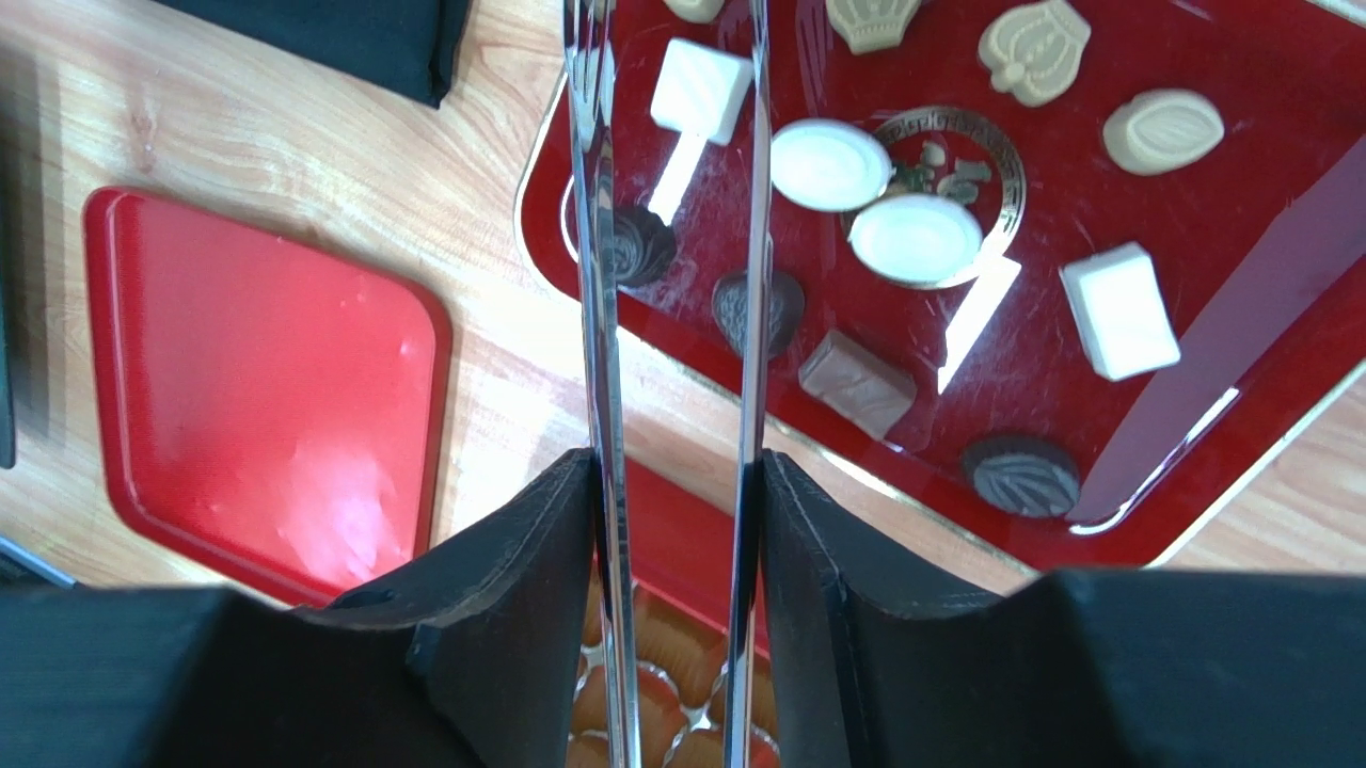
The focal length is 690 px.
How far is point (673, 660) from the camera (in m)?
0.255
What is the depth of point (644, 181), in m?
0.239
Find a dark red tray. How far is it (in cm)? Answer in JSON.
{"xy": [1250, 222], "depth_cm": 19.4}
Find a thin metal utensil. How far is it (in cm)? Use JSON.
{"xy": [761, 185], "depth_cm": 21.9}
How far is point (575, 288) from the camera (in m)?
0.249
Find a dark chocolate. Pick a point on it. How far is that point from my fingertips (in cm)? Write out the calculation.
Where the fingertips would meet: at (671, 461), depth: about 14.9 cm
Dark chocolate: at (1021, 473), depth: about 21.9 cm
Forward = object depth - fingertip depth = 21.9 - 14.9 = 7.0 cm
Right of the fingertips: about 11.2 cm
Down from the fingertips: about 1.2 cm
Distance = sqrt(forward^2 + right^2 + down^2) = sqrt(7.0^2 + 11.2^2 + 1.2^2) = 13.3 cm
